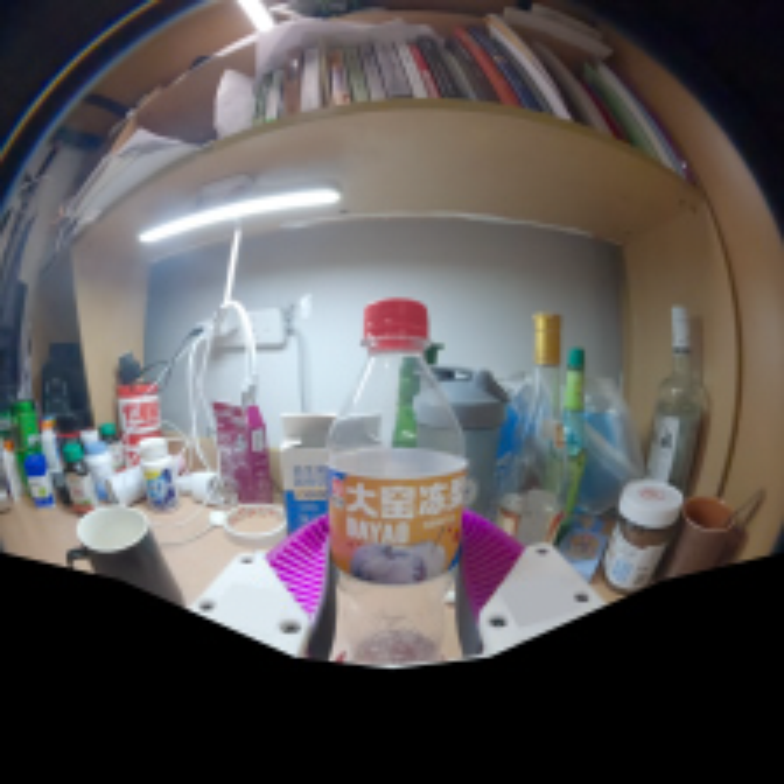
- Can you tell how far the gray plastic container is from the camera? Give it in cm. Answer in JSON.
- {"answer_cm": 27.1}
